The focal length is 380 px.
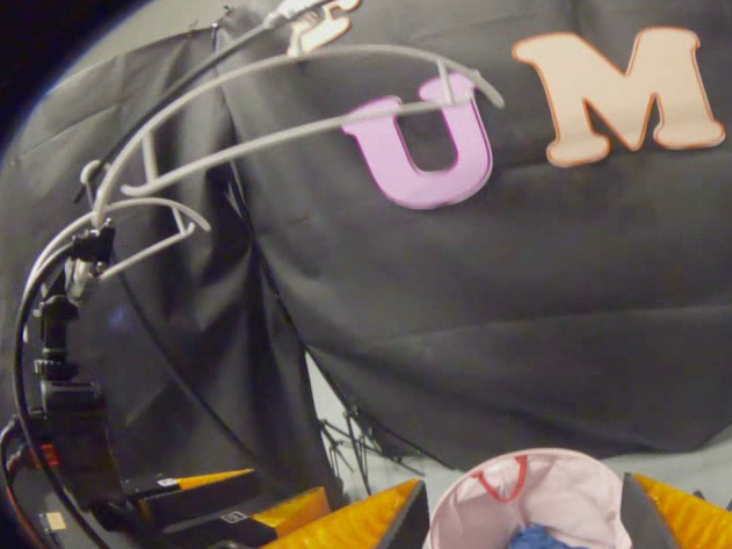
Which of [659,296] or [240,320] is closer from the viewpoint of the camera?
[659,296]

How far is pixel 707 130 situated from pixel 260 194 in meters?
0.968

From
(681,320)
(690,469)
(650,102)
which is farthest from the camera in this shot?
(690,469)

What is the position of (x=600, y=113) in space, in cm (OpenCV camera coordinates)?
(36.1, -34.8, 50.5)

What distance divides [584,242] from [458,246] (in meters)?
0.249

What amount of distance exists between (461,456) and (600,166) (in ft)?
3.513

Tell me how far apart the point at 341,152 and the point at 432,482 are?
4.005ft

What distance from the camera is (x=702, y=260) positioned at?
0.491m

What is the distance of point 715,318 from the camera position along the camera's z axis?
0.500m

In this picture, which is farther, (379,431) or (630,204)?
(379,431)

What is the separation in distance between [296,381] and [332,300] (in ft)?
0.913

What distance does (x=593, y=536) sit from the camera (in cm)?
53.2

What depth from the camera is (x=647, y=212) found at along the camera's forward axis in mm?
530

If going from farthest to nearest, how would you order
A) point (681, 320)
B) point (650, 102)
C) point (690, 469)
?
1. point (690, 469)
2. point (681, 320)
3. point (650, 102)

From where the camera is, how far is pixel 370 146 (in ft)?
2.459

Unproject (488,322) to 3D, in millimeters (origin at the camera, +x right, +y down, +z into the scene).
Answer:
(261, 115, 752)

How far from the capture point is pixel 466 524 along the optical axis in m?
0.598

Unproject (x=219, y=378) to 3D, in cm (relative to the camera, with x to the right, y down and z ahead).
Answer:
(-38.0, 25.3, 83.4)

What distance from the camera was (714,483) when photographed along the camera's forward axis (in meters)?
0.561

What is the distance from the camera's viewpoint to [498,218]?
0.680 meters

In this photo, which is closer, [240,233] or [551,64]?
[551,64]

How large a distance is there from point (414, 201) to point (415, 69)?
32.2cm

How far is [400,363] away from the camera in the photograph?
88.9 centimetres
